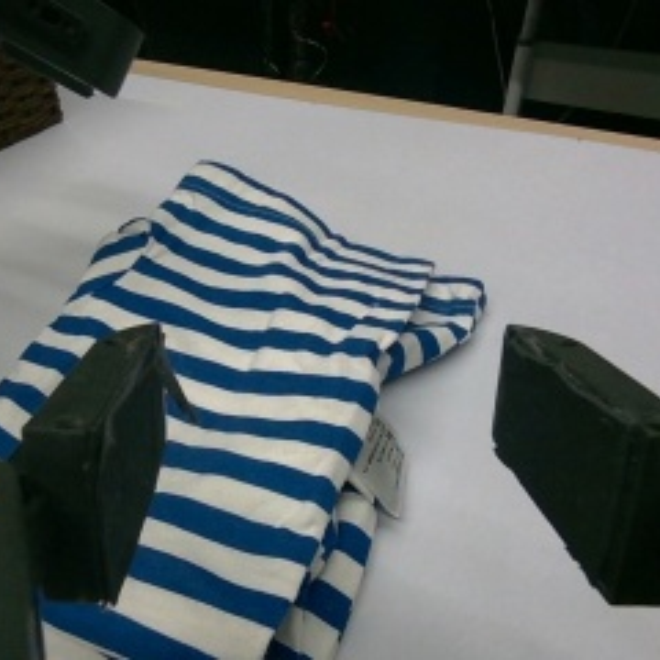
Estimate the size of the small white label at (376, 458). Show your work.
True size ~ 2.7 cm
Endpoints: (376, 416), (376, 501)
Size in the image = 501 - 416 = 85 px
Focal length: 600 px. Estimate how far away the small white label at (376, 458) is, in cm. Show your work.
Depth = focal length * true size / size in the image = 600 * 2.7 / 85 = 19.1 cm
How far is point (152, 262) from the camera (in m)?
0.255
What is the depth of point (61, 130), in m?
0.453
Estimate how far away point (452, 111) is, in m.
0.526
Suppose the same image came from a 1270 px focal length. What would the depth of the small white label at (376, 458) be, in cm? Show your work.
Depth = focal length * true size / size in the image = 1270 * 2.7 / 85 = 40.3 cm
